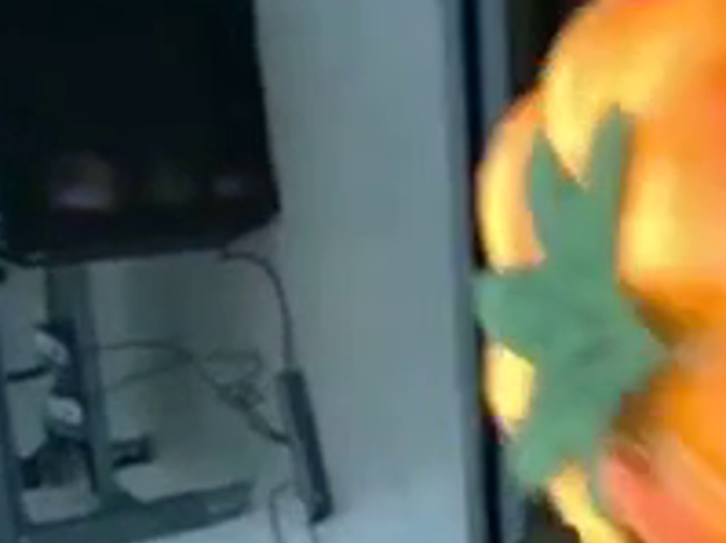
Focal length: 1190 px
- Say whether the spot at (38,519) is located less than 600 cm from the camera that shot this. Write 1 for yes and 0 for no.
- 1
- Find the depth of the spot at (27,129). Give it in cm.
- 213.8 cm
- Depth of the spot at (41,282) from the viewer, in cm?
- 265.1 cm
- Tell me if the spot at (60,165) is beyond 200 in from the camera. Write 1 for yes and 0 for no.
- 0
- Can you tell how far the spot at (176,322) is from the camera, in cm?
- 280.2 cm
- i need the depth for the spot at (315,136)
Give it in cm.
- 212.9 cm
